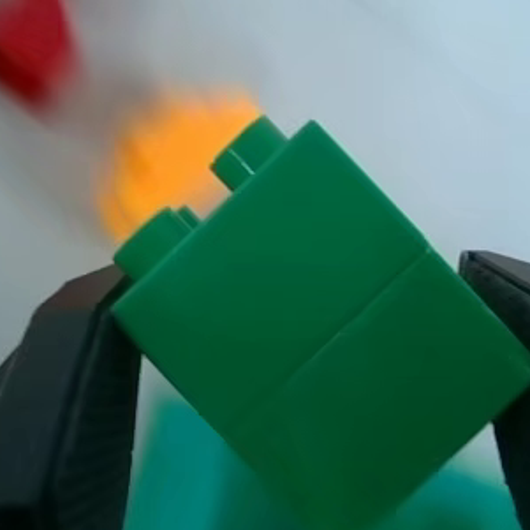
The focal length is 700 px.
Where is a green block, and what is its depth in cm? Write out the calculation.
Location: (301, 314)
Edges: (210, 216), (441, 463)
Size in the image = √((441 - 210)² + (463 - 216)²) = 338 px
Actual size ≈ 3.9 cm
Depth = focal length · actual size / size in the image = 700 · 3.9 / 338 = 8.1 cm
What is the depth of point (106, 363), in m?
0.08
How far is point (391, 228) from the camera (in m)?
0.08
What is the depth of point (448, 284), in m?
0.08
